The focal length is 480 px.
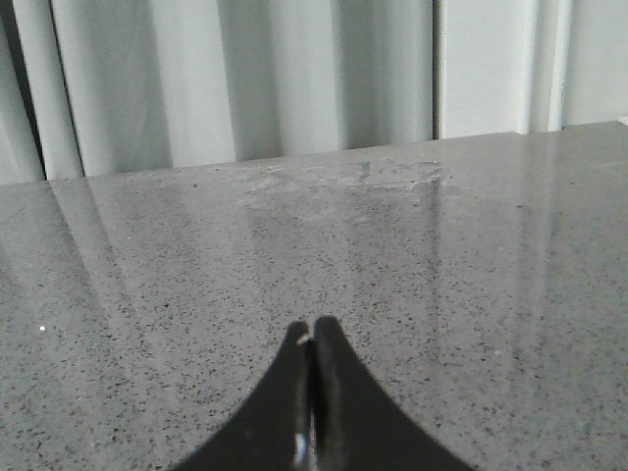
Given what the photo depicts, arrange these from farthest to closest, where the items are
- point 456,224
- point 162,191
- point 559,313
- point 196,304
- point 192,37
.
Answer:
point 192,37, point 162,191, point 456,224, point 196,304, point 559,313

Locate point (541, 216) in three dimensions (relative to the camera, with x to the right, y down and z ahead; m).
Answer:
(0.206, -0.007, 0.435)

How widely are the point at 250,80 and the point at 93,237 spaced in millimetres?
328

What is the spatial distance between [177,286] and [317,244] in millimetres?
123

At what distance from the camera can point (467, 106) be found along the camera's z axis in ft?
2.324

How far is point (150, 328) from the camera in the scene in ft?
1.053

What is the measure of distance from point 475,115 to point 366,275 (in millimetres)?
451

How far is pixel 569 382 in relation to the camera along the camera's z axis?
0.791ft

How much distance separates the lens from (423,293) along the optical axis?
1.081 feet

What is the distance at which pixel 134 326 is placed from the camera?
12.80 inches

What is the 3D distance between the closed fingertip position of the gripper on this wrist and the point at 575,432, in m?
0.159

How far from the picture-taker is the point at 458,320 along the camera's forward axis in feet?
0.977

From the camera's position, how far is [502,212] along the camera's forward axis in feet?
1.485

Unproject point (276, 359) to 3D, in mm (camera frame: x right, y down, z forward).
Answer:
(-7, 26, 93)

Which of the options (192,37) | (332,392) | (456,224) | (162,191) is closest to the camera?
(332,392)

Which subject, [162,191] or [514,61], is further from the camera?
[514,61]

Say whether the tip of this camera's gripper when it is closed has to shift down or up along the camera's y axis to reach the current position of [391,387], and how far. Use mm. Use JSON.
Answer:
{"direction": "down", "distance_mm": 52}

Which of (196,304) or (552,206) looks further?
(552,206)

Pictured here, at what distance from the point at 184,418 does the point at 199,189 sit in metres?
0.404

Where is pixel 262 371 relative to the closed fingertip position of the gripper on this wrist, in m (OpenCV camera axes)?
(-0.030, 0.050, 0.153)

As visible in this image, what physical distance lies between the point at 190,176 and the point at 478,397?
0.528 meters

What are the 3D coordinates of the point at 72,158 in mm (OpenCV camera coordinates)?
(-352, -97, 719)

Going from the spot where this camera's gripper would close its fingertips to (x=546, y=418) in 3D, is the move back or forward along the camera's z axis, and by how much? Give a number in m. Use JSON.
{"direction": "forward", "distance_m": 0.105}

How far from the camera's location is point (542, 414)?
22.3 centimetres

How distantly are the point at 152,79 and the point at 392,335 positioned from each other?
0.552 meters

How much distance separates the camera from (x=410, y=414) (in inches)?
9.09
